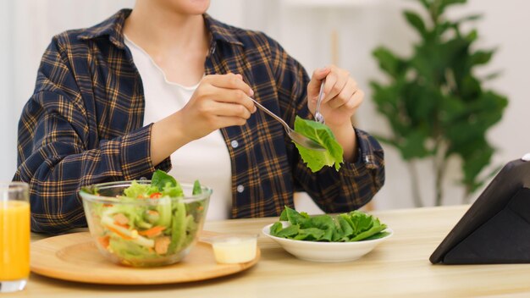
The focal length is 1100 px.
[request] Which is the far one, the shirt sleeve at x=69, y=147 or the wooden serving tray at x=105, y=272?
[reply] the shirt sleeve
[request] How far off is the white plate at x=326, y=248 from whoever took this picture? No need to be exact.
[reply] 1.7 metres
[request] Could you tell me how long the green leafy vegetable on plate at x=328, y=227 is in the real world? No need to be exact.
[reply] 0.2 metres
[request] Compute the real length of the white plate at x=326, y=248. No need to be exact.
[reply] 0.2 metres
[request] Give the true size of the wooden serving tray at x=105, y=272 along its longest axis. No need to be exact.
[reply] 0.3 metres
